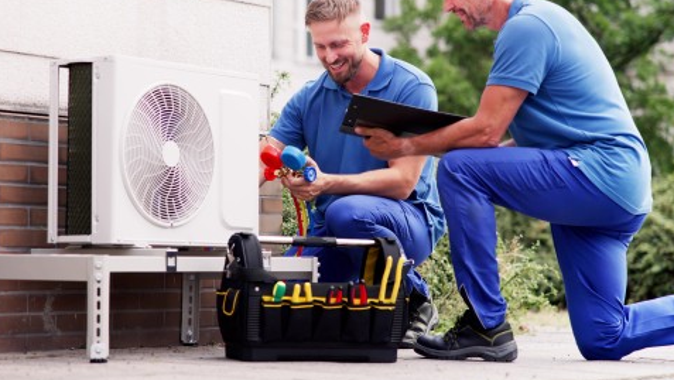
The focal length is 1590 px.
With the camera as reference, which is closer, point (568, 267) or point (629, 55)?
point (568, 267)

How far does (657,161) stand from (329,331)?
50.1ft

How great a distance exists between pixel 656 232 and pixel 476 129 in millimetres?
8262

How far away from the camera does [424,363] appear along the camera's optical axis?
6046 mm

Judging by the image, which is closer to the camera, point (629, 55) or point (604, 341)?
point (604, 341)

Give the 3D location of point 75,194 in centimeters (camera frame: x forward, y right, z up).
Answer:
(611, -101, -2)

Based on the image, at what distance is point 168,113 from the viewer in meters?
6.15

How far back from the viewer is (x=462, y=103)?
20255 mm

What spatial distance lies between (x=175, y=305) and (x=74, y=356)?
95 cm

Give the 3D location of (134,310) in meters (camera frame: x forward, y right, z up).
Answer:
(6.73, -0.85, -0.51)

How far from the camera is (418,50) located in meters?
24.3

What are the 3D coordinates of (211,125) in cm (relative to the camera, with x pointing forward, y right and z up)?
(632, -50, 26)

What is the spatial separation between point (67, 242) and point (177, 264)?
0.46 meters

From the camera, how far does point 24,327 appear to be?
630 cm

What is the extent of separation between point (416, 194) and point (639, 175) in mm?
1033

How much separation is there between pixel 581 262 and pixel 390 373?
1281 mm

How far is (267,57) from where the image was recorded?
7.45 meters

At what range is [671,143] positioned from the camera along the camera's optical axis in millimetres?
21294

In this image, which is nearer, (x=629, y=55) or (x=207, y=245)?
(x=207, y=245)

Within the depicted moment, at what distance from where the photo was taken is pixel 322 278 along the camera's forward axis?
690 cm

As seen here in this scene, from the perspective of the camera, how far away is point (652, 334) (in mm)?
6371
